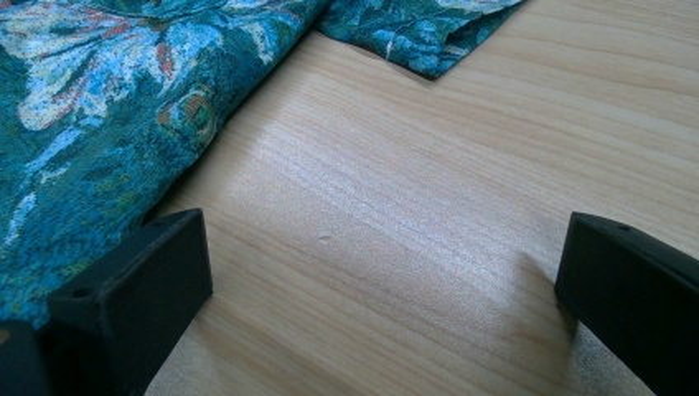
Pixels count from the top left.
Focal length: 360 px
Operator: Please report the distance between the lens and the spot at pixel <327, 335>.
a: 92 millimeters
b: 158 millimeters
c: 53 millimeters
Robot: a
Operator: Estimate the distance that separates the spot at pixel <698, 185> and the spot at pixel <351, 243>.
a: 65 millimeters
b: 109 millimeters
c: 24 millimeters
d: 39 millimeters
Robot: b
Operator: Range to the spot at pixel <698, 185>?
a: 71 millimeters
b: 46 millimeters
c: 110 millimeters
d: 30 millimeters
Robot: c
Operator: how far the spot at pixel <144, 164> from the spot at pixel <327, 335>
a: 71 millimeters
b: 45 millimeters
Robot: a
Operator: Can you tell how far the spot at pixel <294, 319> is from the camera?
a: 94 millimeters
b: 134 millimeters
Robot: a
Operator: Taking depth into account, what's the distance between the spot at pixel <389, 203> and the spot at pixel <424, 375>?
a: 47 millimeters
b: 29 millimeters
c: 77 millimeters
Robot: a
Operator: Could you estimate how far the spot at pixel <351, 243> is from the camera?
a: 70 millimeters
b: 103 millimeters
Robot: b
Operator: Tell me how far into the scene the spot at pixel <389, 203> sits, measured from the camera.
a: 172 millimeters
b: 109 millimeters
Robot: b
